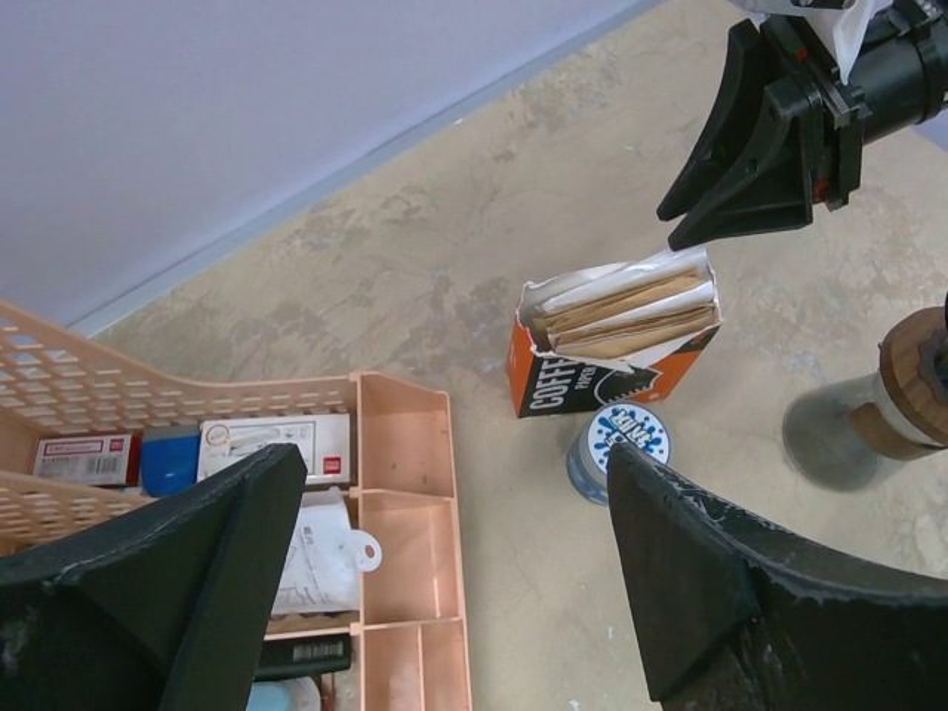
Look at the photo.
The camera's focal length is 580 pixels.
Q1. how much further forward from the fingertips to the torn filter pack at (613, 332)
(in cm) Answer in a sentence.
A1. The approach depth from the fingertips to the torn filter pack at (613, 332) is about 20cm.

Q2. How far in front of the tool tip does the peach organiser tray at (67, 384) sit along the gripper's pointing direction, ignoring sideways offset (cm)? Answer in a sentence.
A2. Measured along the approach axis, the fingertips are short of the peach organiser tray at (67, 384) by 15cm.

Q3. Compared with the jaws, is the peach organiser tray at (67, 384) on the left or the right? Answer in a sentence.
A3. To grasp the peach organiser tray at (67, 384), the jaws have to slide left.

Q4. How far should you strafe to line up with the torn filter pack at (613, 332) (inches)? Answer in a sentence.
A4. The left/right gap between the gripper fingers and the torn filter pack at (613, 332) measures 4in to the right.

